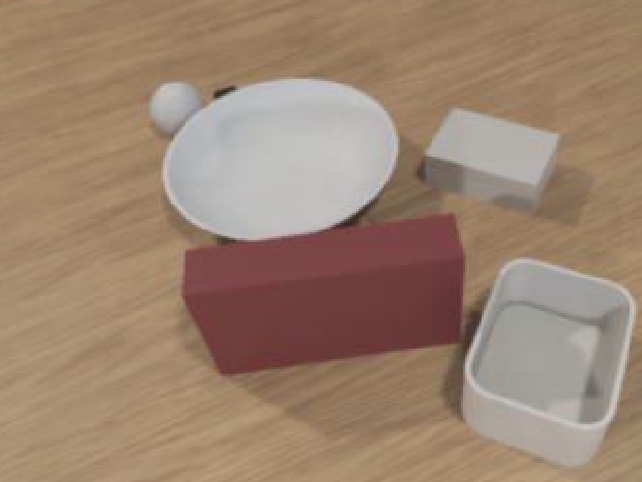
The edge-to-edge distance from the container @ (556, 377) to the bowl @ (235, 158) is 10 cm.
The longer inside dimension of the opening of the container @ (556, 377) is 8 cm.
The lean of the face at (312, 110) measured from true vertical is 47°.
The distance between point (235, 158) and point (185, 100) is 6 cm.
